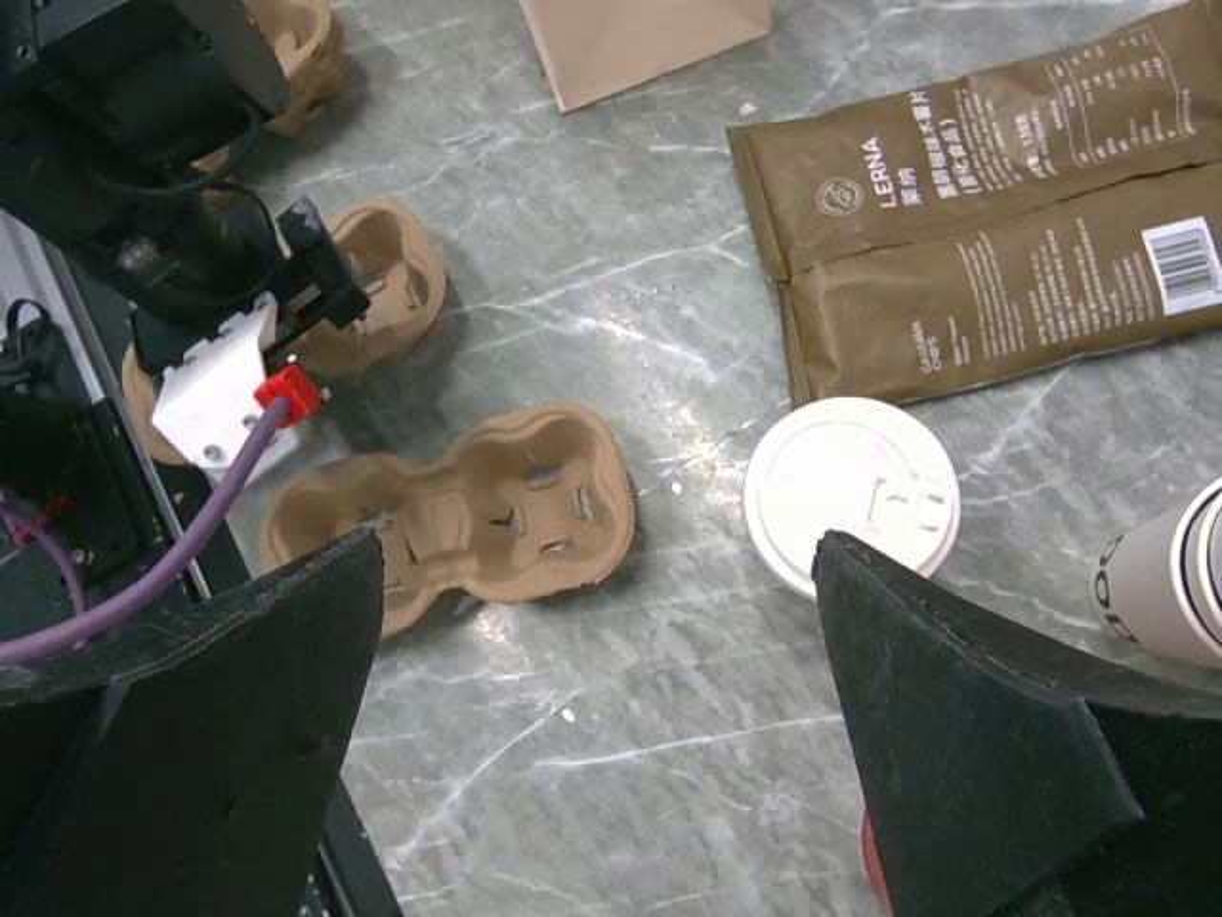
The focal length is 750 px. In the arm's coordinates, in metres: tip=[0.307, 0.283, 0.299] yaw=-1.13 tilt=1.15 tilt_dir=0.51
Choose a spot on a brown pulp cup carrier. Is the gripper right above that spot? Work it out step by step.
Brown pulp cup carrier: pixel (524, 516)
Spot straight below the gripper: (697, 621)
Offset right in the image ≈ -0.103 m
Offset up in the image ≈ 0.061 m
Image right, in the arm's axes = (cos(yaw), sin(yaw)) = (cos(-1.13), sin(-1.13)) = (0.427, -0.904)
Image up, in the arm's axes = (-sin(yaw), cos(yaw)) = (0.904, 0.427)
Move = offset right × image right + offset up × image up = -0.103 × (0.427, -0.904) + 0.061 × (0.904, 0.427) = (0.011, 0.119) m
Goal = tip + move = (0.307, 0.283) + (0.011, 0.119) = (0.318, 0.402) m
Distance to move = √(0.011² + 0.119²) = 0.120 m
Lined up (within 0.02 m)? 0.120 ≥ 0.02, so no
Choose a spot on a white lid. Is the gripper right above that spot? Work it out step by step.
White lid: pixel (854, 467)
Spot straight below the gripper: (697, 621)
Offset right in the image ≈ 0.074 m
Offset up in the image ≈ 0.057 m
Image right, in the arm's axes = (cos(yaw), sin(yaw)) = (cos(-1.13), sin(-1.13)) = (0.427, -0.904)
Image up, in the arm's axes = (-sin(yaw), cos(yaw)) = (0.904, 0.427)
Move = offset right × image right + offset up × image up = 0.074 × (0.427, -0.904) + 0.057 × (0.904, 0.427) = (0.083, -0.043) m
Goal = tip + move = (0.307, 0.283) + (0.083, -0.043) = (0.390, 0.240) m
Distance to move = √(0.083² + (-0.043)²) = 0.093 m
Lined up (within 0.02 m)? 0.093 ≥ 0.02, so no
